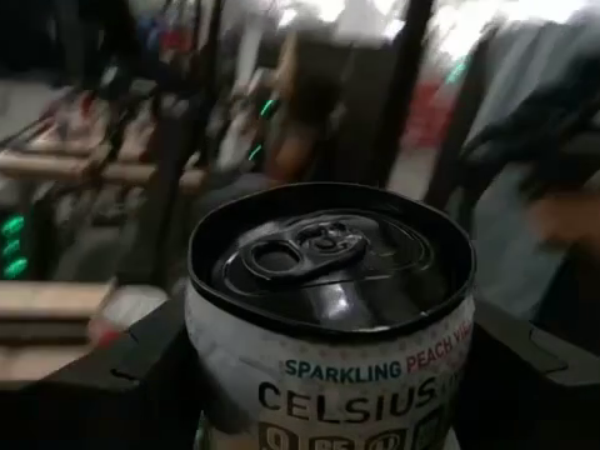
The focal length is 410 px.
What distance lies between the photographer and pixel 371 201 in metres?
0.10

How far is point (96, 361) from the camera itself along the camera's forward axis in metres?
0.06

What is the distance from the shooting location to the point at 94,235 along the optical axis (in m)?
2.52

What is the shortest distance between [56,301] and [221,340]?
2.685 feet

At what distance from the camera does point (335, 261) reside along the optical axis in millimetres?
81

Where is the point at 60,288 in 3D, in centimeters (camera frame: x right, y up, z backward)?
(-49.0, -12.9, -80.1)

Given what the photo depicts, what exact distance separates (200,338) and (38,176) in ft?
5.58

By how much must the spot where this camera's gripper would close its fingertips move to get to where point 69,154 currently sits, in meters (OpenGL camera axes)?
(-0.962, 0.313, -1.520)

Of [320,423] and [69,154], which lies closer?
[320,423]

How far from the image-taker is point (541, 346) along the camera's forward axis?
0.07 m

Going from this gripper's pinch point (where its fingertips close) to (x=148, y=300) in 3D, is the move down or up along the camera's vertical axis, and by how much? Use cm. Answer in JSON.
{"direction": "down", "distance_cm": 4.5}

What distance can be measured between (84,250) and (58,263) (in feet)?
0.64

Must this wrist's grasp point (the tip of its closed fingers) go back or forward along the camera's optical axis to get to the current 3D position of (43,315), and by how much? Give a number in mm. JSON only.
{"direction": "forward", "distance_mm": 582}

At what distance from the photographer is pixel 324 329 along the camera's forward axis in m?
0.07

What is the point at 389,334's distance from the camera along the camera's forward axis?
6.7 centimetres

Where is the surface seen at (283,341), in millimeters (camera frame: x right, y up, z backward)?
(-3, -19, -67)

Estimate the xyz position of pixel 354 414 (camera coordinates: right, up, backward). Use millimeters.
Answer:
(9, -32, -69)

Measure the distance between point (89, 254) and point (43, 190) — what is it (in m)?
0.72

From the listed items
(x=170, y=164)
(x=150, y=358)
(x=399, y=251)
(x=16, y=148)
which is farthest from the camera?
(x=16, y=148)

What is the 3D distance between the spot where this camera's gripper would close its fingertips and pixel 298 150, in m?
1.83

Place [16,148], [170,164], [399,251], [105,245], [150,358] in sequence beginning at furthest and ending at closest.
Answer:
[105,245] → [16,148] → [170,164] → [399,251] → [150,358]

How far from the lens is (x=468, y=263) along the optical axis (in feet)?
0.26

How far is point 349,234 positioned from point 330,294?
0.02 meters

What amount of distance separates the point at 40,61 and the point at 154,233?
0.41 m

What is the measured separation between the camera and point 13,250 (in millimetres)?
1849

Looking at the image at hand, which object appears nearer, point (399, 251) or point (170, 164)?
point (399, 251)

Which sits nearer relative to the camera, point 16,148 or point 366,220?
point 366,220
